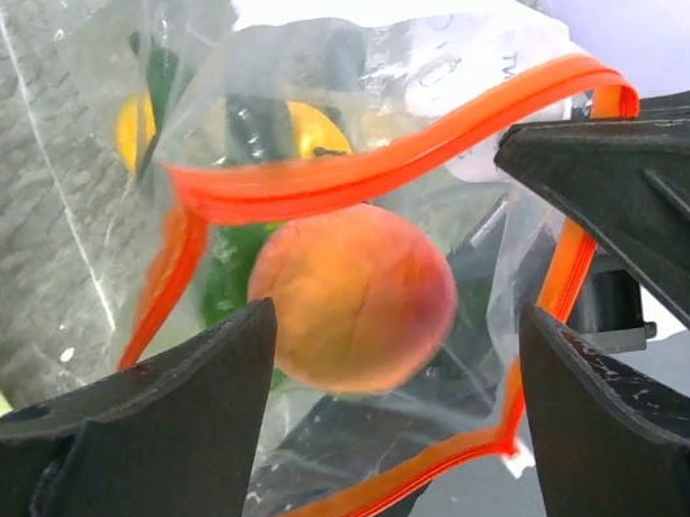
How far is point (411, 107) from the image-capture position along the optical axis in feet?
0.371

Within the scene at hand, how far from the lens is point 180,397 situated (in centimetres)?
9.3

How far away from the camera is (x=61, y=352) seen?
0.329 meters

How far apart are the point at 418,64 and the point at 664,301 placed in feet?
0.299

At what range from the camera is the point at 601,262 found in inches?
13.46

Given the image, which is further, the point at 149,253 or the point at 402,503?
the point at 402,503

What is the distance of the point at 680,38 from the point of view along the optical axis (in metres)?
0.485

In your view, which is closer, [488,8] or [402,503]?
[488,8]

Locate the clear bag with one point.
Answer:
(416, 61)

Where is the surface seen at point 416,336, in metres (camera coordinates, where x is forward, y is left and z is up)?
(0.176, -0.023, -0.024)

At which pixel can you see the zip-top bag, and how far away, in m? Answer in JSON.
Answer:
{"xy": [91, 11], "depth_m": 0.343}

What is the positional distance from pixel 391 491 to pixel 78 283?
22.5 centimetres

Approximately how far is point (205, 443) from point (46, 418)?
3.1 cm

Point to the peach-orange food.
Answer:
(352,311)

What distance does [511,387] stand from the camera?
195mm

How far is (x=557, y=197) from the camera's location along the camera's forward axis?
14.2cm

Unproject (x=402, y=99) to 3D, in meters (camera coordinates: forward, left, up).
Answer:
(0.113, -0.012, 0.032)

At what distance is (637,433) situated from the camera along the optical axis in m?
0.065

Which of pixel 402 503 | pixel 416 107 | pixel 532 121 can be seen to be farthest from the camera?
pixel 402 503

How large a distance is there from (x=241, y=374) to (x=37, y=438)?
61 millimetres
